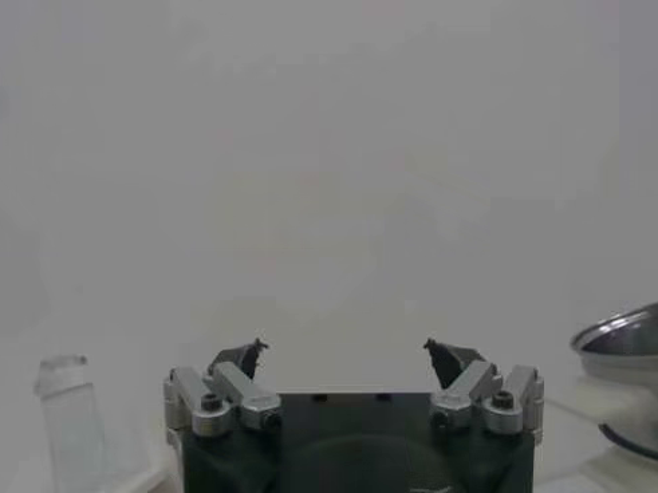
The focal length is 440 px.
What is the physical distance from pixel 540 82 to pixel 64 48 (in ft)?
2.325

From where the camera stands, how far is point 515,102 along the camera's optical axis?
617mm

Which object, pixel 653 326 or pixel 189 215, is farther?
pixel 189 215

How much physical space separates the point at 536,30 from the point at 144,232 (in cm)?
63.8

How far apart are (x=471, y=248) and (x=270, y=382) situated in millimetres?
346

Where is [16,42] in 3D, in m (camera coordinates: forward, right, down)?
(0.670, -0.485, -0.317)

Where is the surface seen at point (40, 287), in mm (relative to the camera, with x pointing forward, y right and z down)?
(677, -452, 64)

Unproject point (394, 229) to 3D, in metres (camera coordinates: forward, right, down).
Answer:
(0.628, 0.093, -0.024)

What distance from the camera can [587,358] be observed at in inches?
13.89

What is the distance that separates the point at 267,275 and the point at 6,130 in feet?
1.555

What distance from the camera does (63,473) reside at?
0.591 meters

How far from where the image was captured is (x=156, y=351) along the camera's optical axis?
0.661 m

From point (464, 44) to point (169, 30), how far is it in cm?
43.2

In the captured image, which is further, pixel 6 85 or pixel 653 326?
pixel 6 85

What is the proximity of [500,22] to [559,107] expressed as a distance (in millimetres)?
146

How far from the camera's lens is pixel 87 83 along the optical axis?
668 mm

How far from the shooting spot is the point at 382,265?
2.064 feet

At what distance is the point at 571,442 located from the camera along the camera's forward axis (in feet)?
2.038

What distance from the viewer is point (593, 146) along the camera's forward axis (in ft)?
2.005

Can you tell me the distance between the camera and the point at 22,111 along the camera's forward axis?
2.215ft

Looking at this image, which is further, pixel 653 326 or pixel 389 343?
pixel 389 343
